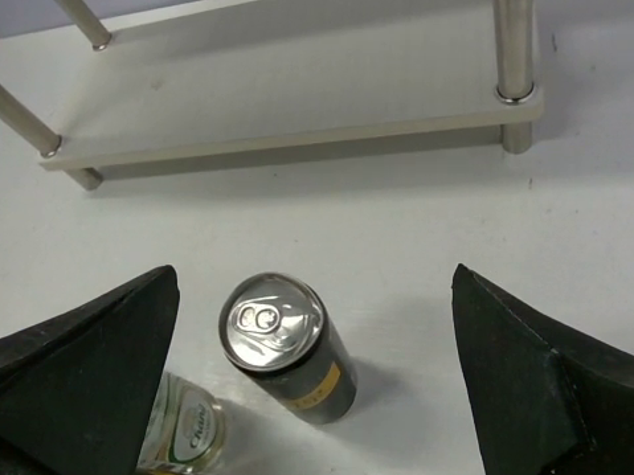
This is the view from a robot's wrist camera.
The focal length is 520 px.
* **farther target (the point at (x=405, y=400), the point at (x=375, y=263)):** the point at (x=375, y=263)
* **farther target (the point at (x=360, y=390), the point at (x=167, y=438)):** the point at (x=360, y=390)
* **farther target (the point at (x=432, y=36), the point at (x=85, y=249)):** the point at (x=85, y=249)
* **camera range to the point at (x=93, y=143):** 52.9 cm
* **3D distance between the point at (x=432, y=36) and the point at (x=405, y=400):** 30.3 cm
